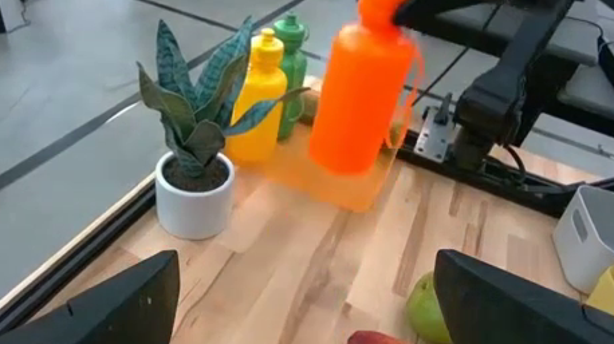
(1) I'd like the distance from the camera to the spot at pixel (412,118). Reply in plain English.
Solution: The distance between the lens and the spot at pixel (412,118) is 84.3 centimetres.
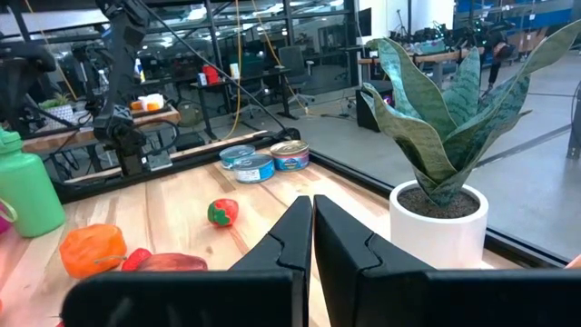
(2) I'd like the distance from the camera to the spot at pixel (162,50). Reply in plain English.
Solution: The distance between the lens and the spot at pixel (162,50) is 431.1 centimetres.
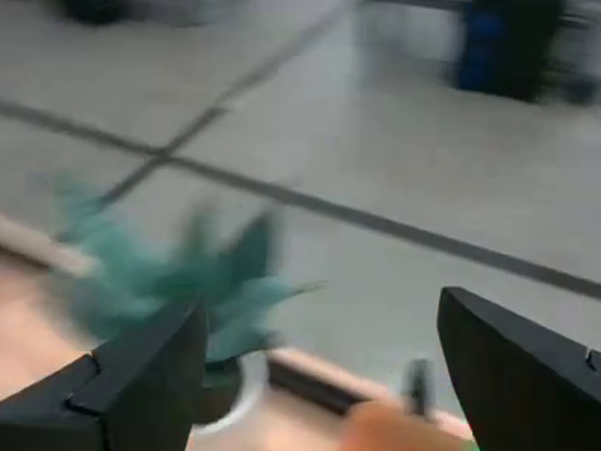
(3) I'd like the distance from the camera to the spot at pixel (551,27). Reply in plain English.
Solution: The distance between the lens and the spot at pixel (551,27) is 222.9 centimetres.
